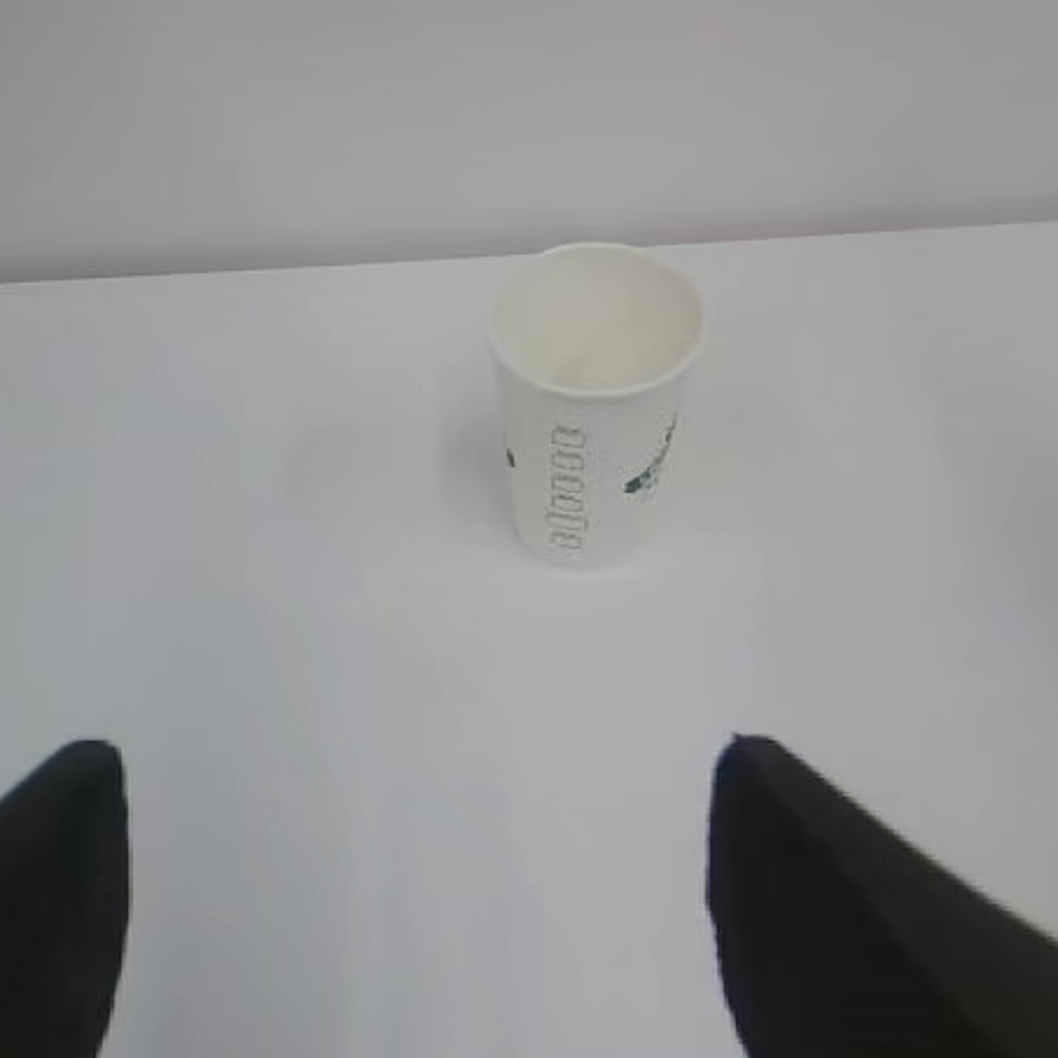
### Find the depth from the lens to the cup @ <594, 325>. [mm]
It's about 480mm away.

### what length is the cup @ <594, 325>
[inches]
5.1in, roughly.

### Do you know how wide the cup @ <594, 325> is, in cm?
Maybe 7.3cm.

